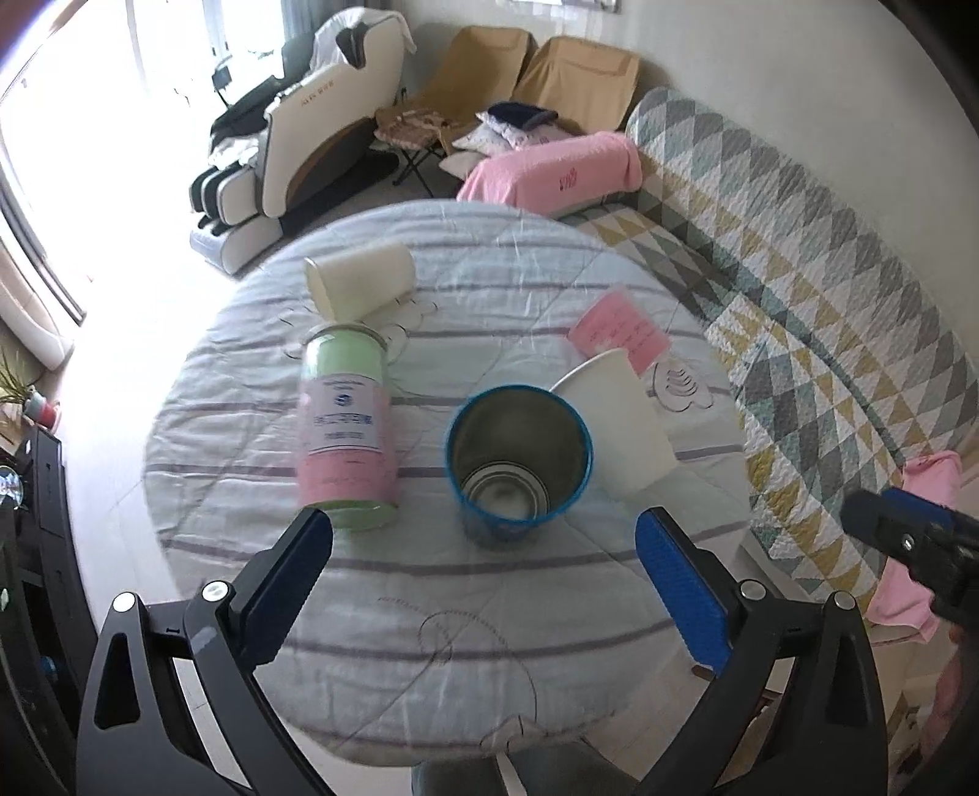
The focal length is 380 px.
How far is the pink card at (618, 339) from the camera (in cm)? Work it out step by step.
Real size ~ 6.4 cm
Edges: (589, 308), (646, 369)
Apparent size = sqrt((646 - 589)**2 + (369 - 308)**2) = 83 px
Distance from the camera = focal length * real size / apparent size = 380 * 6.4 / 83 = 29.3 cm
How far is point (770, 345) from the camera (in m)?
0.801
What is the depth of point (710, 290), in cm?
90.6
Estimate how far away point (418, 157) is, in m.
1.699
